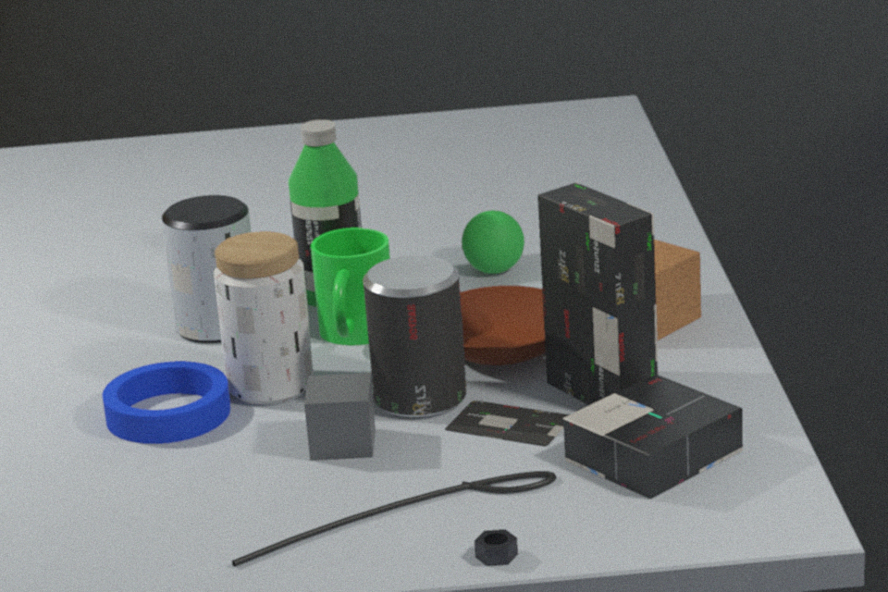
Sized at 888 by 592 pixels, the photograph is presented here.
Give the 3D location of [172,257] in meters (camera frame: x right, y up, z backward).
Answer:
(-0.228, 0.032, -1.767)

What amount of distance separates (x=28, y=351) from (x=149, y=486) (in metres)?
0.290

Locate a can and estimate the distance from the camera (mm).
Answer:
(415,336), 1601 mm

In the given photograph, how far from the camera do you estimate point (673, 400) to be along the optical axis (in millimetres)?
1553

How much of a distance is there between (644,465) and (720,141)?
2.741 m

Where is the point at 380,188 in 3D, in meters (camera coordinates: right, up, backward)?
(-0.063, 0.108, -2.108)

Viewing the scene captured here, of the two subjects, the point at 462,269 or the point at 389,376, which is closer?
the point at 389,376

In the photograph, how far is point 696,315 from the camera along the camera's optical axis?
69.54 inches

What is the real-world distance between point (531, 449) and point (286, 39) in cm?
354.1

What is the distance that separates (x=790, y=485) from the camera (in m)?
1.500

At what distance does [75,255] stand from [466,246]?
0.391 m

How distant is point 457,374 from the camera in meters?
1.633

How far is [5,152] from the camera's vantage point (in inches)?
89.97

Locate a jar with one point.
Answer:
(263, 317)

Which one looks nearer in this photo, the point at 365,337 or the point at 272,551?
the point at 272,551

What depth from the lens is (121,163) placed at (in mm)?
2227

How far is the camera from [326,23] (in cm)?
511.4

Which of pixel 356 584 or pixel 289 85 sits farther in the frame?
pixel 289 85

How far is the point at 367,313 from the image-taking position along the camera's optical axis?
1620mm
